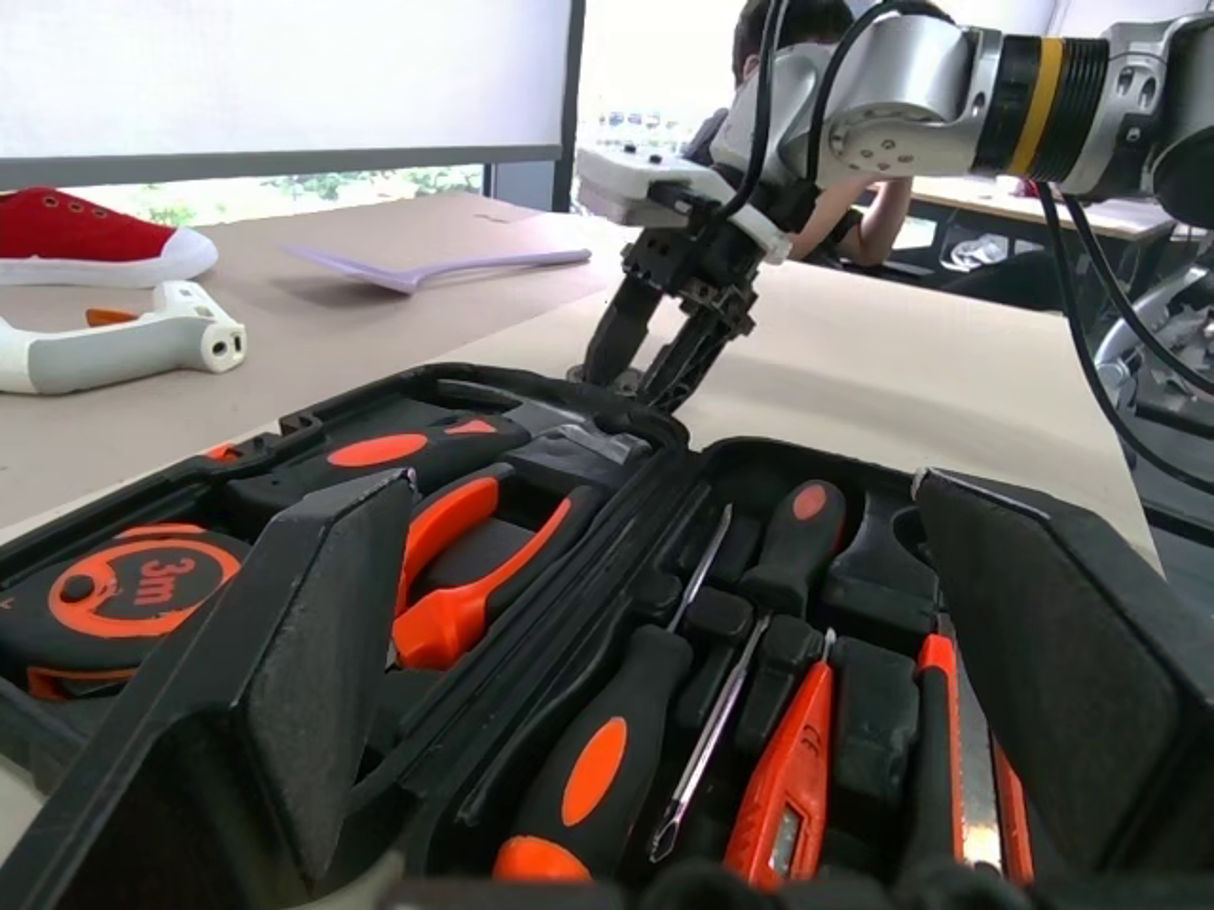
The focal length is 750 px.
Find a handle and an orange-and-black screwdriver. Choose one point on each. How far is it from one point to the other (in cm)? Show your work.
Handle: at (583, 800), depth ≈ 15.6 cm
Orange-and-black screwdriver: at (778, 835), depth ≈ 15.9 cm
Difference in the image plane ≈ 4.2 cm
Depth difference = 15.9 − 15.6 = 0.3 cm
Total distance = √(difference in the image plane² + depth difference²) = √(4.2² + 0.3²) = 4.2 cm
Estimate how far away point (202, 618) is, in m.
0.064
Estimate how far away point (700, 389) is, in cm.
43.6
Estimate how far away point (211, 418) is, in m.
0.352
